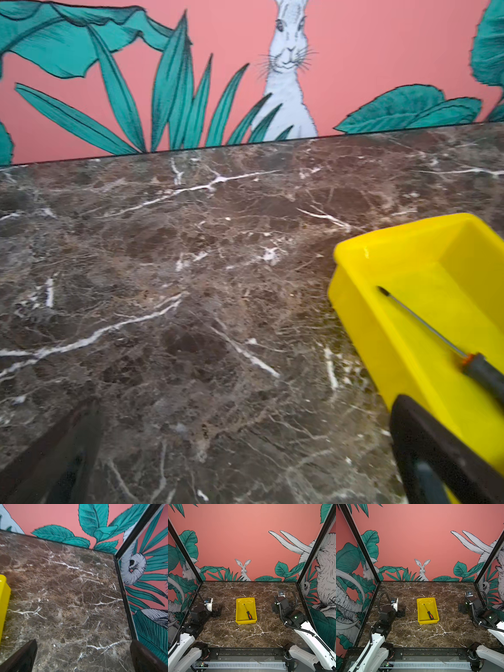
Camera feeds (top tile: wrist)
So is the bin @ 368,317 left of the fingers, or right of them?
Right
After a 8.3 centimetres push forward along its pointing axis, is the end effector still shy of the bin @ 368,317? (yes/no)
Yes
